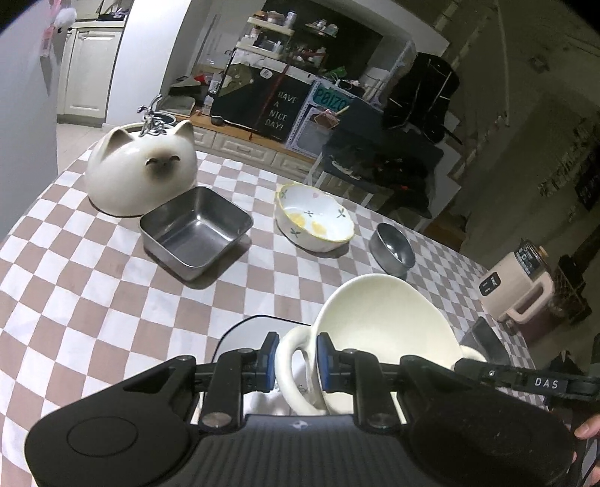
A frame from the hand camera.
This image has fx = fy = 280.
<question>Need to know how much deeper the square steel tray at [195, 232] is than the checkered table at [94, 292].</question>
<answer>12.2 centimetres</answer>
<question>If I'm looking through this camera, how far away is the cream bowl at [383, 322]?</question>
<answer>21.3 centimetres</answer>
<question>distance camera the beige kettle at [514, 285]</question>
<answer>55.2 centimetres</answer>
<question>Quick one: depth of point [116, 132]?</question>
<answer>25.2 centimetres</answer>
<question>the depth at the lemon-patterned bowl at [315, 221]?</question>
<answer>49.9 centimetres</answer>
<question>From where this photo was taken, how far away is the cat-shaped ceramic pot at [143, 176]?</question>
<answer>29.4 centimetres</answer>
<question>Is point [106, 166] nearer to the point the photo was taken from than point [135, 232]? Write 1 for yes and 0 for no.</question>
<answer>1</answer>
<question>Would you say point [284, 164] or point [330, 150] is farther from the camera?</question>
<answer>Point [284, 164]</answer>
